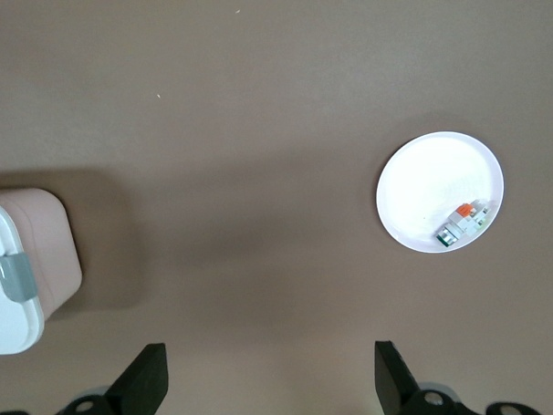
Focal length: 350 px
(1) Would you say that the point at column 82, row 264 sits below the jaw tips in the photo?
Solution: No.
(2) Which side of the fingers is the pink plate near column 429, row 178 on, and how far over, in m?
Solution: 0.218 m to the right.
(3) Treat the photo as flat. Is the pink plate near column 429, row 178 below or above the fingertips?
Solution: Above.
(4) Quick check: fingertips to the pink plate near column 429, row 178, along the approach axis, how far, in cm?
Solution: 37.7 cm.
